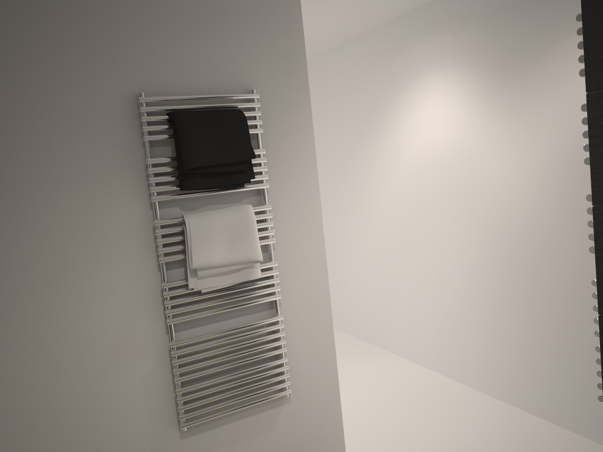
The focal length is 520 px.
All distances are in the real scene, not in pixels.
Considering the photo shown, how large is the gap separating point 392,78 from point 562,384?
2.24m

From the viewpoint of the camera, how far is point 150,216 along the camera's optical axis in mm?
1945

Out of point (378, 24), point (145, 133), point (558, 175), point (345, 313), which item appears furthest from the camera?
point (345, 313)

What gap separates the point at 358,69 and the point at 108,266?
282 cm

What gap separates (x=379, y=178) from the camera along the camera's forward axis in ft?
13.3

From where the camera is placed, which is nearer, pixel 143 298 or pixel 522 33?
pixel 143 298

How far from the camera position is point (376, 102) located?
13.0ft

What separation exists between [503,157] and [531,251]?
1.80 feet

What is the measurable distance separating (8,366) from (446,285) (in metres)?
2.67

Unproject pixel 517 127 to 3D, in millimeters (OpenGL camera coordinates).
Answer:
(1193, 449, -2878)

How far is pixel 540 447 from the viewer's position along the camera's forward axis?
2.72 metres

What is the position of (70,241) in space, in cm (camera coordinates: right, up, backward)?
(-80, -11, -182)

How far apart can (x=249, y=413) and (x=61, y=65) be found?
4.97ft

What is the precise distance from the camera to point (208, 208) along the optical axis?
205 cm

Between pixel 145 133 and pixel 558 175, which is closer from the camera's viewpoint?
pixel 145 133

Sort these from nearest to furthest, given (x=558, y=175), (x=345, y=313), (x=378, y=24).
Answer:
(x=558, y=175) → (x=378, y=24) → (x=345, y=313)

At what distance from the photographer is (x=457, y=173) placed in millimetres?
3325

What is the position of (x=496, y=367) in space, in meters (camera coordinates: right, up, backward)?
(1.21, -0.99, -3.25)

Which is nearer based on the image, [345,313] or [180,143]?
[180,143]

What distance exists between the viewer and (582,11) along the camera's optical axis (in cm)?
126

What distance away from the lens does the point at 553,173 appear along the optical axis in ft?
8.93

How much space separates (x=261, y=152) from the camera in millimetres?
2098

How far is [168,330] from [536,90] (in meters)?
2.19
